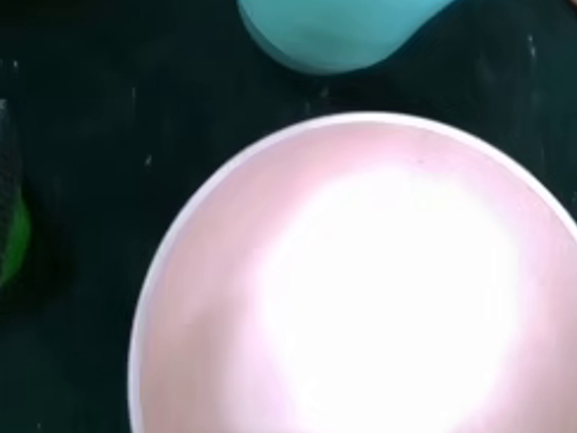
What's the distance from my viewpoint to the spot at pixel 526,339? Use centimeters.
26.7 cm
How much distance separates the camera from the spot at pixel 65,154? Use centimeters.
27.5 cm
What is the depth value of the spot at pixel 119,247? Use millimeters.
274 mm
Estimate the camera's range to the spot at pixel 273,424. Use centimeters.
27.1 cm
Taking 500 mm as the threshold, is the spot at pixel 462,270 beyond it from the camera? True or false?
False
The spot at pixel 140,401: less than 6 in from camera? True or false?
False
